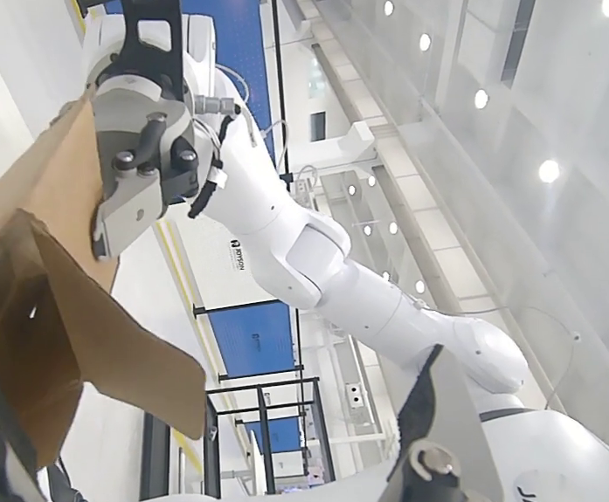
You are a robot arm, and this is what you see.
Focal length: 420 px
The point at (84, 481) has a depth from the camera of 5ft.
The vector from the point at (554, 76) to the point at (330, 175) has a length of 10ft.
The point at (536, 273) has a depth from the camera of 16ft.
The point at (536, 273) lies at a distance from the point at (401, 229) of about 7ft.
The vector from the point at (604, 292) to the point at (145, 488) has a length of 14ft.
